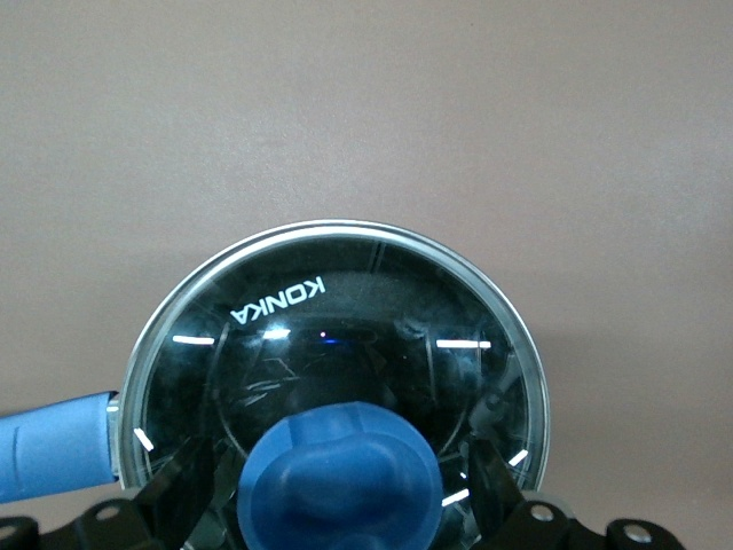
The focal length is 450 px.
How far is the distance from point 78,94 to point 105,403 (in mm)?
171

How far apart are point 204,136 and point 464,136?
147 mm

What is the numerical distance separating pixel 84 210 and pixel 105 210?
0.039ft

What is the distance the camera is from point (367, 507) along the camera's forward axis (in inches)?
5.20

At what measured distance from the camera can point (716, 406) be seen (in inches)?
10.92

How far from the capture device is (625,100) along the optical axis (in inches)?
10.22

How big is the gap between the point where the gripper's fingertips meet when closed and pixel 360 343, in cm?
3.9

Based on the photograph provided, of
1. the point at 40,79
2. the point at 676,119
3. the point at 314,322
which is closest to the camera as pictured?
the point at 314,322

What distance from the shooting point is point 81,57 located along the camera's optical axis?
0.789 feet

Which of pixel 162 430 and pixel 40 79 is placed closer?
pixel 162 430

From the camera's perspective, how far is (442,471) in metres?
0.18

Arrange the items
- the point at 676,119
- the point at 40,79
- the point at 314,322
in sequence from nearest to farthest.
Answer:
1. the point at 314,322
2. the point at 40,79
3. the point at 676,119

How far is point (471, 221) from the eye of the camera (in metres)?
0.26

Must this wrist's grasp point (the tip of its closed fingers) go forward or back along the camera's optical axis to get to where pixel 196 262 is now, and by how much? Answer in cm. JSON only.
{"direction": "forward", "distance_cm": 8.8}

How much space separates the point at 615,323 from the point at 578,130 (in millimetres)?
118

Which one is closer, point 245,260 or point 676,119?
point 245,260

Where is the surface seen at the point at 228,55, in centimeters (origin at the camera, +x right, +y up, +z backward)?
(-7.9, 12.5, -24.5)

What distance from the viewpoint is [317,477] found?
131 mm

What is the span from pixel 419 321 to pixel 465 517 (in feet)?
0.26

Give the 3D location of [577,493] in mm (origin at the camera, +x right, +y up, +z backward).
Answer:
(130, -134, -276)

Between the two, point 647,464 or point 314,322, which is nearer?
point 314,322

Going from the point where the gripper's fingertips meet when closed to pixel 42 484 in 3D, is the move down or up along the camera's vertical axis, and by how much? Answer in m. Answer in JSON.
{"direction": "down", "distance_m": 0.020}

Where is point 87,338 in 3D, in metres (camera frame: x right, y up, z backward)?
(-0.162, -0.034, -0.252)

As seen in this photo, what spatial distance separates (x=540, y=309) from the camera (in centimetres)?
26.6

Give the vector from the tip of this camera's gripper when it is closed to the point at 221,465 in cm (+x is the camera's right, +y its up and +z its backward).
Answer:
(-4.6, -0.9, -0.4)

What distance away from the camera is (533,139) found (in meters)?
0.26
